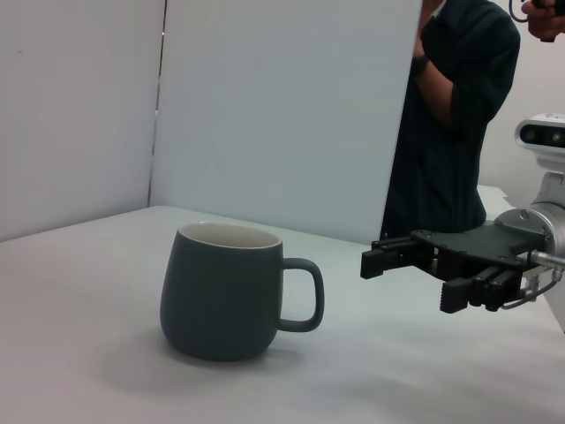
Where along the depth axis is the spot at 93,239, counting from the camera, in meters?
roughly 0.667 metres
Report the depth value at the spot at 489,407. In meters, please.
roughly 0.380 metres
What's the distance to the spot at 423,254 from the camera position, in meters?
roughly 0.365 metres
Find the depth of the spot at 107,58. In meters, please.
roughly 0.716 metres
